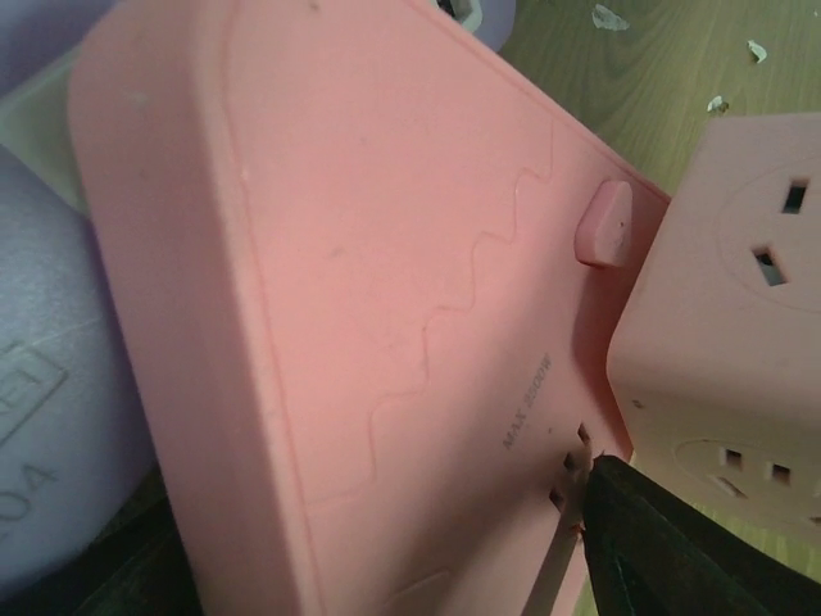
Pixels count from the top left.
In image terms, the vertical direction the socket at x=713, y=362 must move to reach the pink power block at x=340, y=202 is up.
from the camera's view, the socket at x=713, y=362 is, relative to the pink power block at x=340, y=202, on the right.
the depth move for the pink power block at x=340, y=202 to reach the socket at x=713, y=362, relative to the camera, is farther
